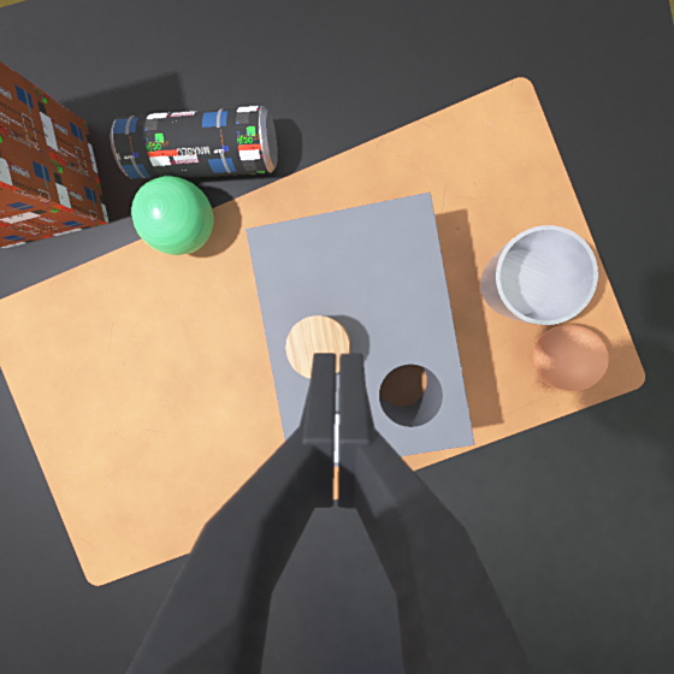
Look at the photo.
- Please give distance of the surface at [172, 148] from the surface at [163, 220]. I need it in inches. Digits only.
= 2.6
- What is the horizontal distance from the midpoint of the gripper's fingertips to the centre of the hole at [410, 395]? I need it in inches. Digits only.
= 2.3
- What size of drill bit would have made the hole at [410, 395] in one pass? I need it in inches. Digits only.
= 1.9
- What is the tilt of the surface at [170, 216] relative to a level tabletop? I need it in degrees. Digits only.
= 23
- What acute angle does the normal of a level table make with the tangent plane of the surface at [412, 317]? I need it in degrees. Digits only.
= 90
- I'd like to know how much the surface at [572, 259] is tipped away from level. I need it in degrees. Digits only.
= 85
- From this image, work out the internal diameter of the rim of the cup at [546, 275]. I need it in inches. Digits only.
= 2.7
